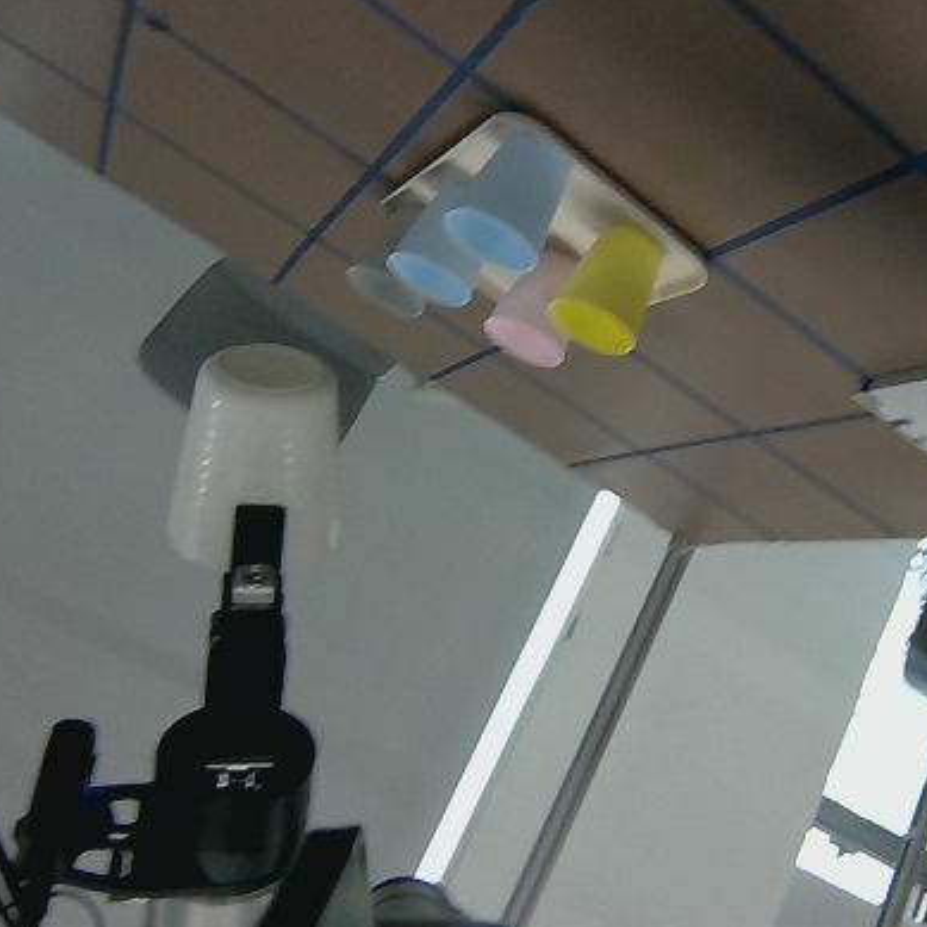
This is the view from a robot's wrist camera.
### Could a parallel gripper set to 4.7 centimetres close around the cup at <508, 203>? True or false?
False.

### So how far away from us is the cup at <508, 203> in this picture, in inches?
31.8 inches.

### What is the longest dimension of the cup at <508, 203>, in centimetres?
10.6 centimetres.

